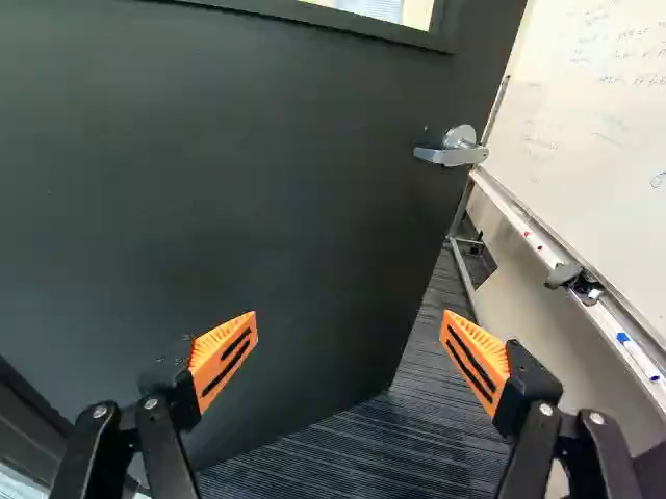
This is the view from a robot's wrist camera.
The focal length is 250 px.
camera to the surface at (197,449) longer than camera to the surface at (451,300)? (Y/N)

N.

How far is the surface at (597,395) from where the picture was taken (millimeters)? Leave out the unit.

743

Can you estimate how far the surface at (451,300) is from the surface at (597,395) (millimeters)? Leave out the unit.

916

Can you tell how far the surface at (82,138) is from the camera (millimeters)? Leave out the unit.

285

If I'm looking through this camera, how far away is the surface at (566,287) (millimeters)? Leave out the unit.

725

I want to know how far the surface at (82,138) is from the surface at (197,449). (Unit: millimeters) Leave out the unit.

876

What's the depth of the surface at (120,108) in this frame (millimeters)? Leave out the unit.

284

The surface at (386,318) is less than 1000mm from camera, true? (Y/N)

Y.

